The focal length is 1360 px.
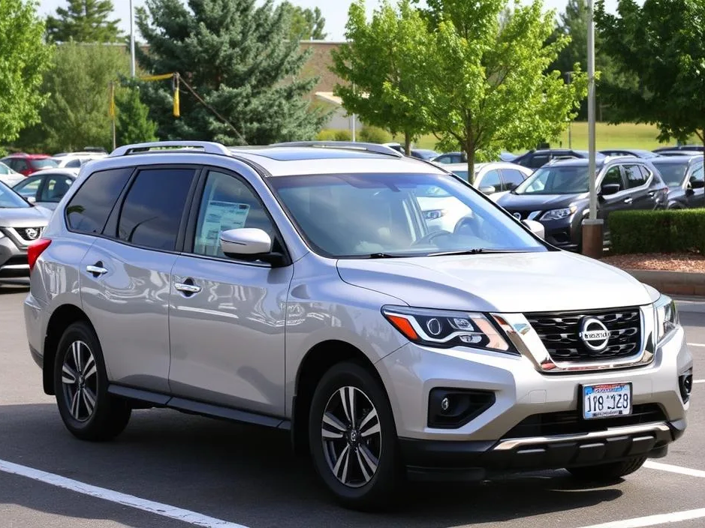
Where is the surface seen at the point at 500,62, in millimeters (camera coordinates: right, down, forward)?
(2929, -3993, 27007)

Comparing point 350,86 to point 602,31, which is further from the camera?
point 350,86

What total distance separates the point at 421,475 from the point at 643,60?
16.5 meters

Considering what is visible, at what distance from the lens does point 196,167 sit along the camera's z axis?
8.07 metres

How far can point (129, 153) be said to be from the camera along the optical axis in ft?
29.4

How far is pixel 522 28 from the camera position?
1061 inches

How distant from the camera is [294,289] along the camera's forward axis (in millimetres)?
6938

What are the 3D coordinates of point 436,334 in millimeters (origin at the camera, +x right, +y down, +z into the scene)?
(384, 324, 6225)

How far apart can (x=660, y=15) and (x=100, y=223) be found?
49.0 feet

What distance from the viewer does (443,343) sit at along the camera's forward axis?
6.20 m

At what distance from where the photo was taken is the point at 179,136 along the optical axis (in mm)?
49425

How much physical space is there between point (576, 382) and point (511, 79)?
2099 centimetres

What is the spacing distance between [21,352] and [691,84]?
12.1m

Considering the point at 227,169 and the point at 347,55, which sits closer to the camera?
the point at 227,169

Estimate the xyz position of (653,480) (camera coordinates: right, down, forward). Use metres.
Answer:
(1.64, 1.18, 7.41)

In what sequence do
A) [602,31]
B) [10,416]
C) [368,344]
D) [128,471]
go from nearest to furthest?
1. [368,344]
2. [128,471]
3. [10,416]
4. [602,31]

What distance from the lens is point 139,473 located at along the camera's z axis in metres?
7.71

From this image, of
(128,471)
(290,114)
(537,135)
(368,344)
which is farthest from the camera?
(290,114)

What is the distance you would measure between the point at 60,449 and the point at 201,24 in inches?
1662

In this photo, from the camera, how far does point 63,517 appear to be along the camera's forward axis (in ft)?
21.8

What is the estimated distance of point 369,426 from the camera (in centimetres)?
650

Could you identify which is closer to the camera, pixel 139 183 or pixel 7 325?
pixel 139 183

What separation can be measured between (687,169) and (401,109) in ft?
25.5
